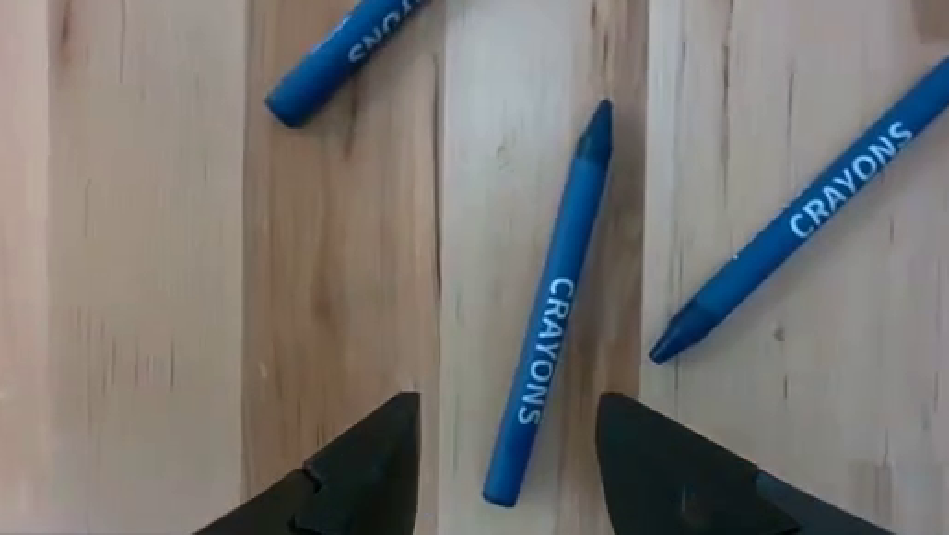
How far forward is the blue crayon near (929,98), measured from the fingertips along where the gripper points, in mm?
33 millimetres.
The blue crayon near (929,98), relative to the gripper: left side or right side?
Right.
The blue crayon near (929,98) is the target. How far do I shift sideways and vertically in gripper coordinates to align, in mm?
Right: 85 millimetres; up: 57 millimetres.
